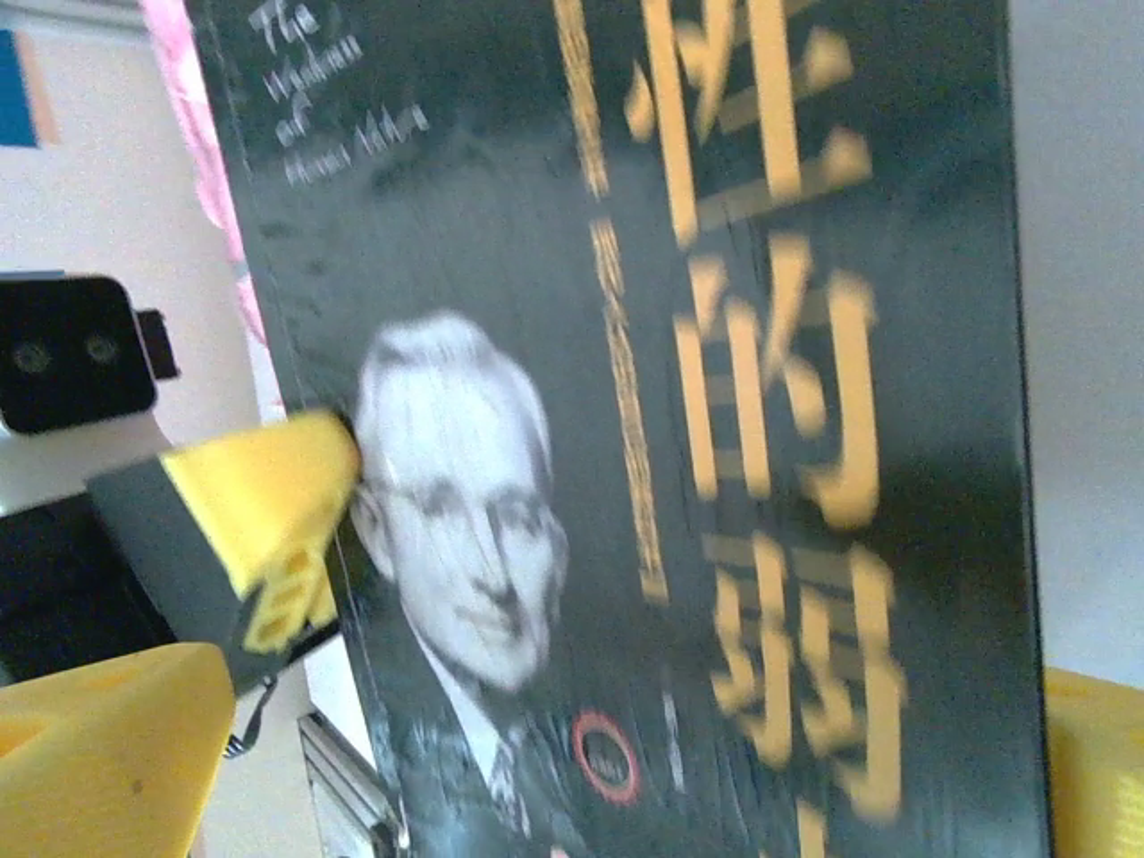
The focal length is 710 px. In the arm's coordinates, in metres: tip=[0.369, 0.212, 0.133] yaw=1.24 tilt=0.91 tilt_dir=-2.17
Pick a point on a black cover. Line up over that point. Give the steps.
Black cover: at (497, 170)
Where the gripper would land: (660, 641)
Error right in the picture ~ -0.029 m
Error up in the picture ~ 0.067 m
Picture right, in the arm's axes = (cos(yaw), sin(yaw)) = (cos(1.24), sin(1.24)) = (0.325, 0.946)
Picture up, in the arm's axes = (-sin(yaw), cos(yaw)) = (-0.946, 0.325)
Move = error right * picture right + error up * picture up = -0.029 * (0.325, 0.946) + 0.067 * (-0.946, 0.325) = (-0.073, -0.006) m
New position = tip + move = (0.369, 0.212) + (-0.073, -0.006) = (0.296, 0.206) m
Distance to move = sqrt((-0.073)**2 + (-0.006)**2) = 0.073 m
Lined up to begin with (within 0.02 m)? 0.073 >= 0.02, so no
